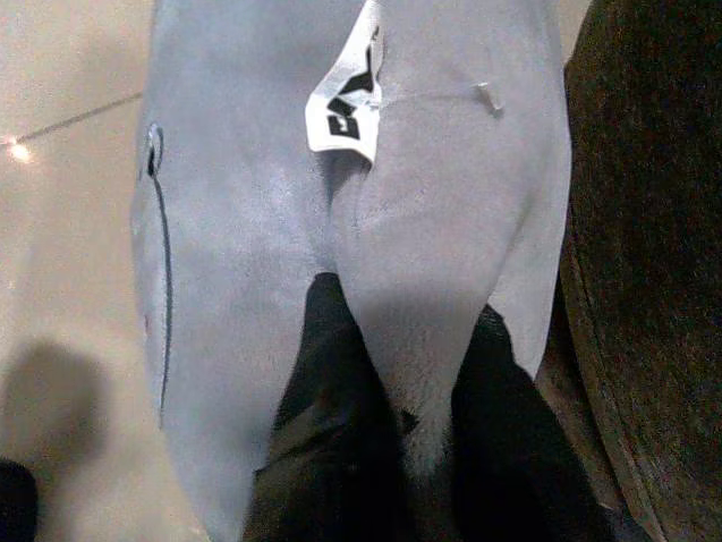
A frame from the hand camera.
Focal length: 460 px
Compare the depth of the surface at (x=376, y=268) and the surface at (x=176, y=151); which is closer to the camera? surface at (x=376, y=268)
Going by depth from the camera, is the surface at (x=460, y=294) the nearer one relative to the surface at (x=383, y=18)? Answer yes or no. yes
In this picture, how far from the camera is the surface at (x=410, y=68), in centimeters? 8.7
What distance separates the surface at (x=376, y=268) from the surface at (x=383, y=18), in centimeters? 5.2
camera to the surface at (x=423, y=108) distance pls
Give it in centimeters. 8.3
